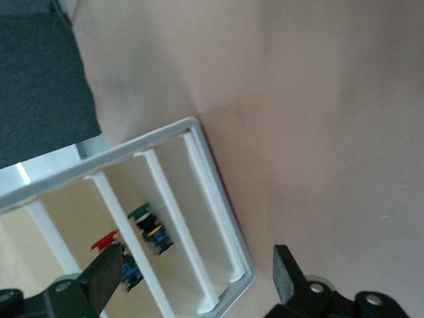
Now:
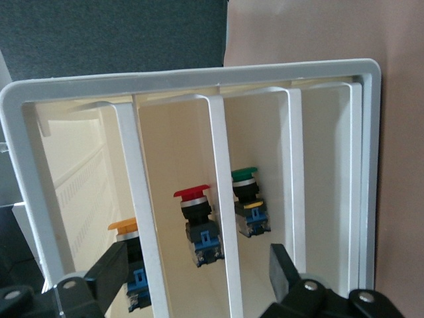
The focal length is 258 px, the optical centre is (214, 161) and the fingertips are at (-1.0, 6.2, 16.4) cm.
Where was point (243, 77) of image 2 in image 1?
[112, 156]
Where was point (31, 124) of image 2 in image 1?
out of view
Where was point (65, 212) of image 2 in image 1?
out of view
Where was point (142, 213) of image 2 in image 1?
[71, 270]
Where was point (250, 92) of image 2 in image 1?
[121, 160]
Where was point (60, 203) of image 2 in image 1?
out of view
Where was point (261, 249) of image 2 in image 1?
[173, 258]
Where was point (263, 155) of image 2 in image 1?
[149, 193]
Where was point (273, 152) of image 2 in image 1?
[154, 189]
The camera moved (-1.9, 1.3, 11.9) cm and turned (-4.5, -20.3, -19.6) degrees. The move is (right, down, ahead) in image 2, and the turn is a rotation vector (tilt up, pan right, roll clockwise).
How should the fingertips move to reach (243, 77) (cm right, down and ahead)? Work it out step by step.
Same point in image 1: (112, 156)
Lens distortion: small
Corrected for the turn = (112, 156) rotated by (4.5, 20.3, 19.6) degrees = (217, 120)
Parallax in y = 120 - 77 = 43 px
Pixels from centre = 120 - 161 = -41 px
Depth = (focal length * move down - pixels from centre * move ahead) / parallax = (258 * 1.3 - (-41) * 11.9) / 43 = (335.4 - (-487.9)) / 43 = 823.3 / 43 = 19.1 cm
Right of the camera = (x - centre x) * depth / focal length = (243 - 214) * 19.1 / 258 = 2.1 cm
Down from the camera = (y - centre y) * depth / focal length = (77 - 161) * 19.1 / 258 = -6.2 cm
From the fingertips = (right, down, depth) - fingertips = (2.1, -6.2, 19.1) - (-1.0, 6.2, 16.4) = (3.1, -12.4, 2.7) cm
Between the fingers? no
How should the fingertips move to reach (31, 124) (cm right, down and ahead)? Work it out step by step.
Same point in image 1: out of view, so can't triangulate
Estimated depth ≈ 16.2 cm
Right of the camera = (x - centre x) * depth / focal length = (31 - 214) * 16.2 / 258 = -11.5 cm
Down from the camera = (y - centre y) * depth / focal length = (124 - 161) * 16.2 / 258 = -2.3 cm
From the fingertips = (right, down, depth) - fingertips = (-11.5, -2.3, 16.2) - (-1.0, 6.2, 16.4) = (-10.5, -8.5, -0.2) cm
Between the fingers? no
